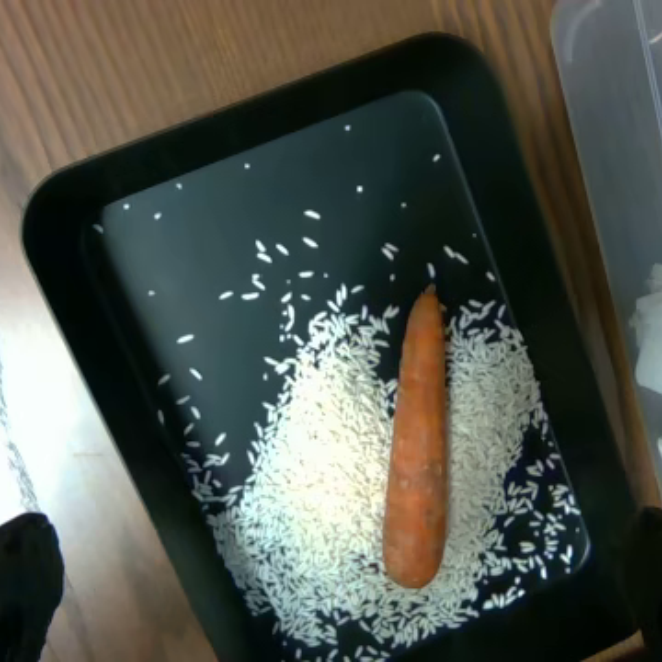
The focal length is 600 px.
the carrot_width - 0.9 inches
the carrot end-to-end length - 5.1 inches
